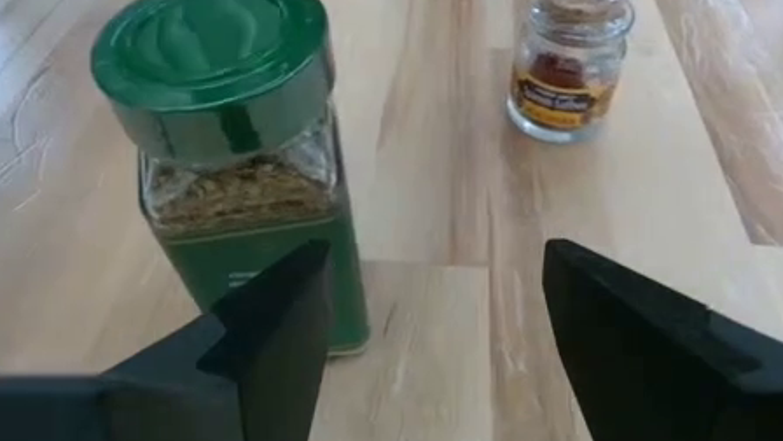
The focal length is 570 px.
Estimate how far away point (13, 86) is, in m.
0.273
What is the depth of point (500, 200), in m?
0.214
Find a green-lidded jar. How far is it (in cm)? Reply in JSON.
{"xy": [210, 53], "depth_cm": 10.2}
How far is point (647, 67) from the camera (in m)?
0.264
